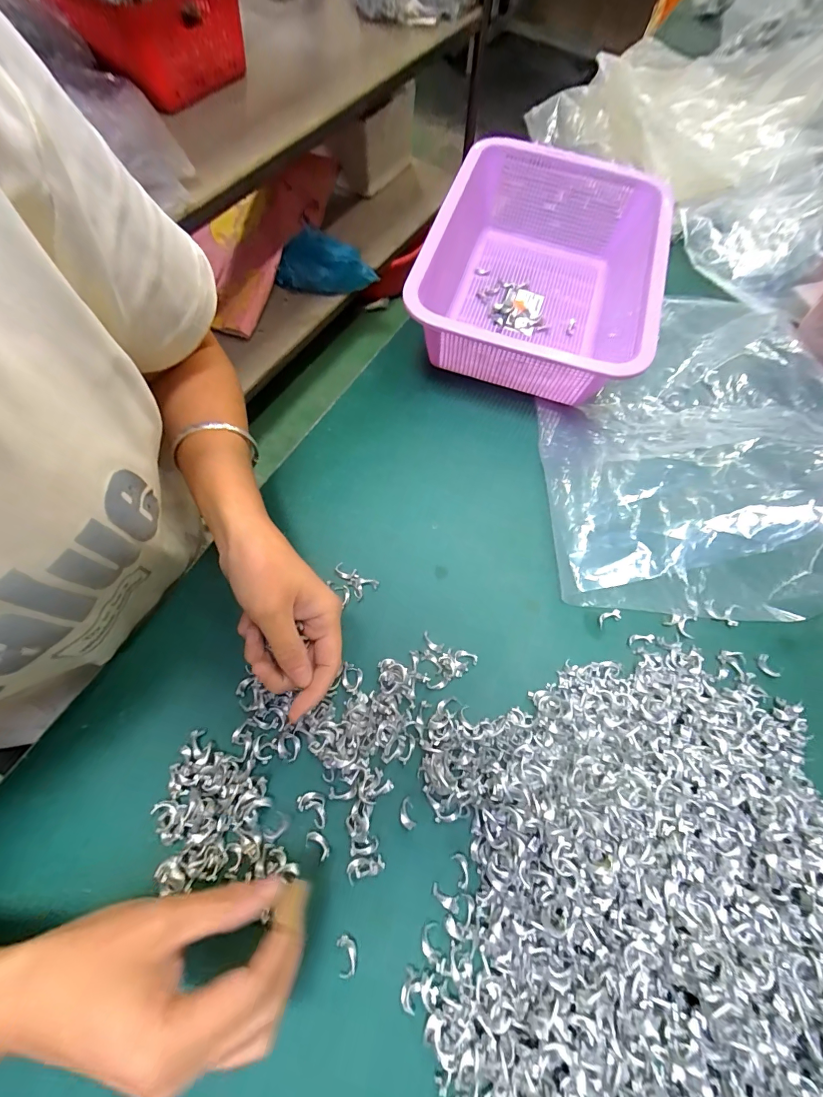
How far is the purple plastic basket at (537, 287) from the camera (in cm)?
41.2
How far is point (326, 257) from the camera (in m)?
1.07
